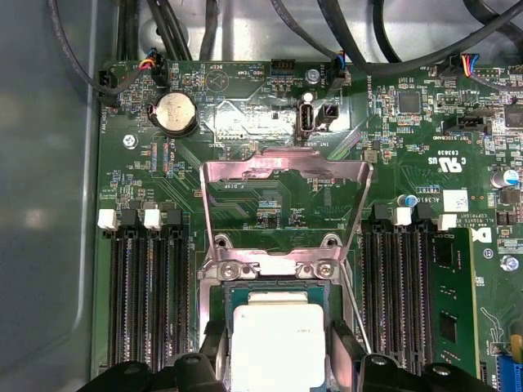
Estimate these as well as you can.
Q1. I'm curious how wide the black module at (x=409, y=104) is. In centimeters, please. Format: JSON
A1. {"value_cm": 1.2}

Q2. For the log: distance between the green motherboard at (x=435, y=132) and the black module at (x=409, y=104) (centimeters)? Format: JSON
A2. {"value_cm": 2.0}

